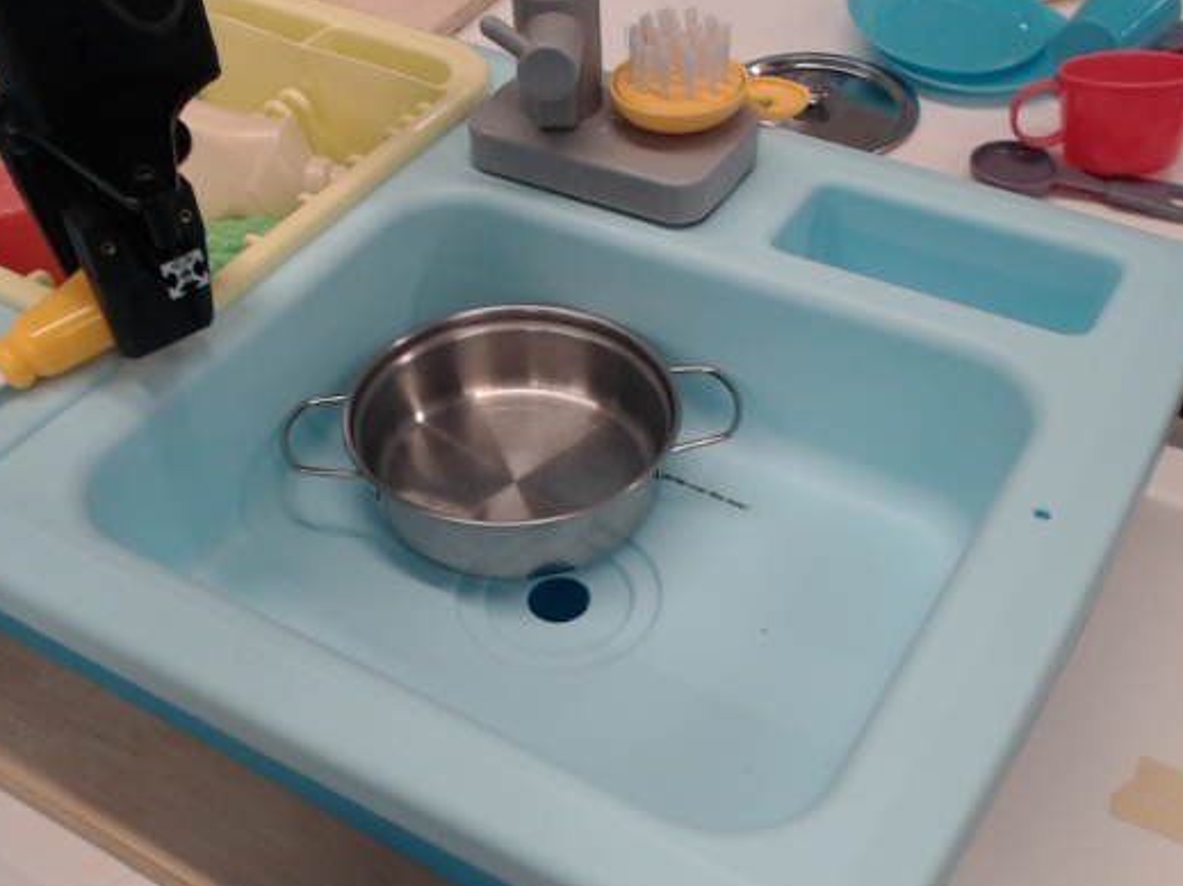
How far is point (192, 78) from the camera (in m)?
0.331
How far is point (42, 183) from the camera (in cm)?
36.4
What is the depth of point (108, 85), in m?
0.320
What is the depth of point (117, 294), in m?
0.329
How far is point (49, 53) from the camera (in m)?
0.307
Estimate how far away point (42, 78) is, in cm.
30.9
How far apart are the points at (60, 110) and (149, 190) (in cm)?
3.5
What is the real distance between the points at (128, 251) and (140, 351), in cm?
3.2
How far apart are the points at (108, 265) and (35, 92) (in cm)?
4.1
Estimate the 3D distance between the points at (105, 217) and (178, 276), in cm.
2.2
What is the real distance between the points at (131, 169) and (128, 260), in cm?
2.5
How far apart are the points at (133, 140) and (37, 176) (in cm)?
6.1
